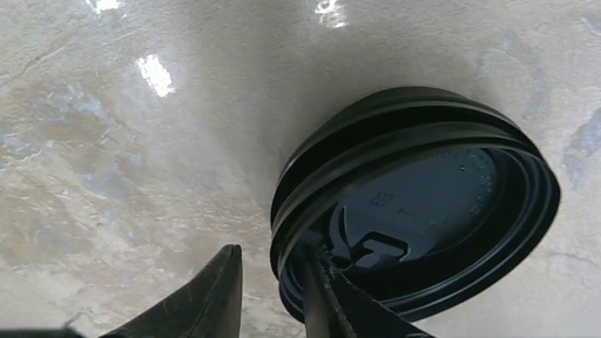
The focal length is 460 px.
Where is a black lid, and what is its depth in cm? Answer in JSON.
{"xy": [426, 195], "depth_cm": 15.4}
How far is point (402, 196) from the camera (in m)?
0.152
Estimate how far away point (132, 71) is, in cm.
13.8
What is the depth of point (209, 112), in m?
0.150
